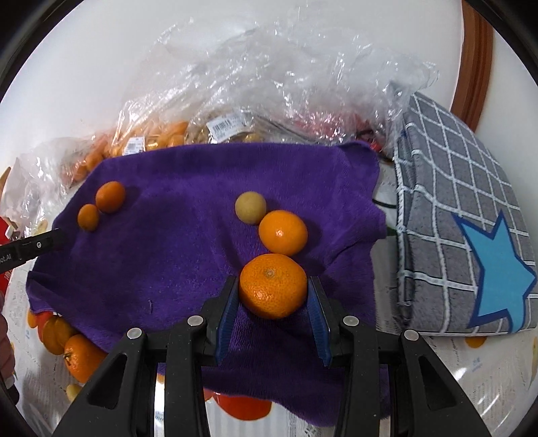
Input: Is `depth(the pale yellow-green round fruit at (250, 207)) - depth(the mandarin at (273, 285))` negative or positive? Return JSON.
Output: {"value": "positive"}
Input: Towing the mandarin at (273, 285) and the pale yellow-green round fruit at (250, 207) away from the lens together, is the pale yellow-green round fruit at (250, 207) the trailing one? Return JSON.
Output: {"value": "no"}
